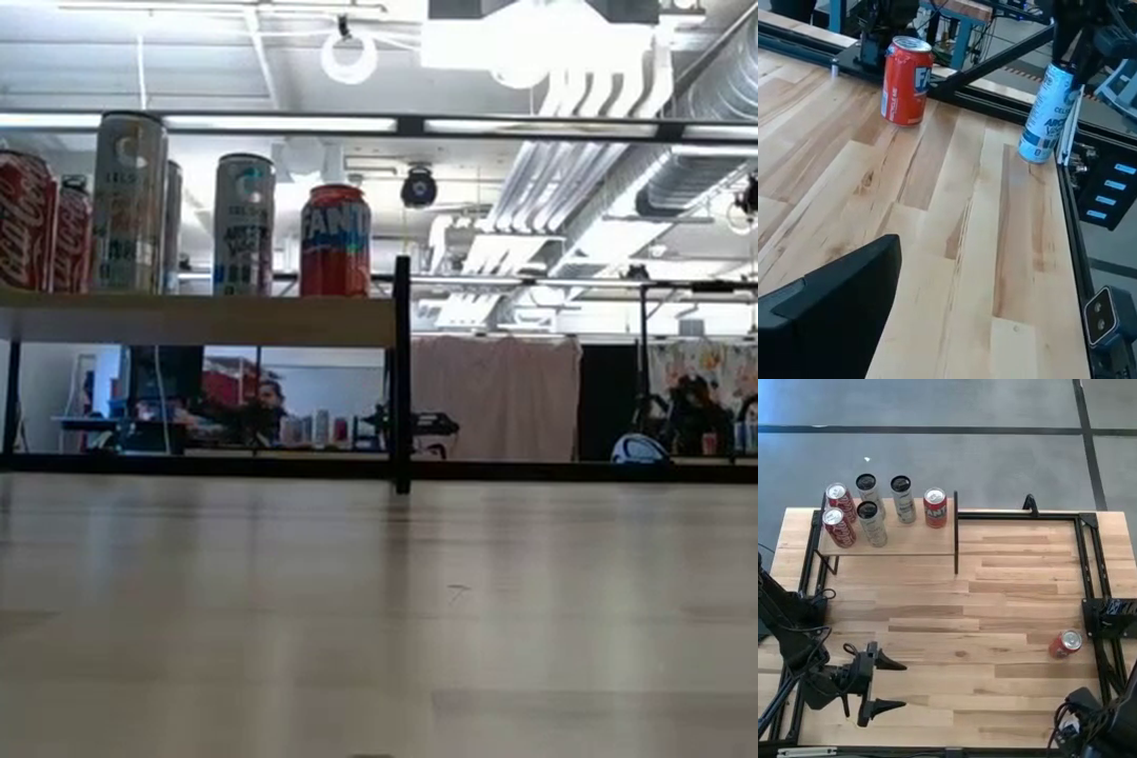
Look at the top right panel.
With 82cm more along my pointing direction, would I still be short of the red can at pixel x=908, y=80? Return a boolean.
False
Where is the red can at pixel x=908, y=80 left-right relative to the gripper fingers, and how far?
13.9cm left.
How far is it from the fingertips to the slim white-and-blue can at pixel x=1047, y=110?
43.9cm.
